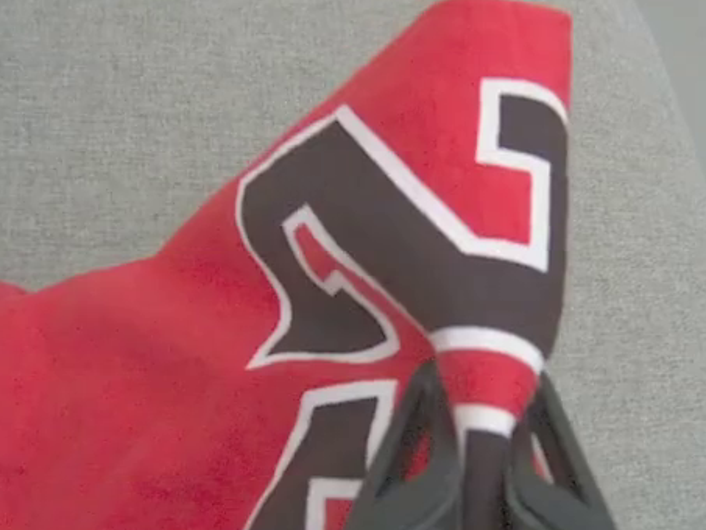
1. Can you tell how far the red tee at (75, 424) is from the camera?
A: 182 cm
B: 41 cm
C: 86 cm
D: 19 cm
D: 19 cm
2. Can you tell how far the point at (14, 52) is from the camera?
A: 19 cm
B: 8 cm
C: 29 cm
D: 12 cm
C: 29 cm
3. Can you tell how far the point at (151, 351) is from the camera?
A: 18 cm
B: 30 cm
A: 18 cm
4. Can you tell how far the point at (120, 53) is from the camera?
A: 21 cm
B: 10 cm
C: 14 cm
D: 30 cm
D: 30 cm
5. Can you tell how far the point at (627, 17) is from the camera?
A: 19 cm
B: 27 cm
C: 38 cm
C: 38 cm
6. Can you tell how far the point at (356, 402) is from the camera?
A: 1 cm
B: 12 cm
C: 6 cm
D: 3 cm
B: 12 cm
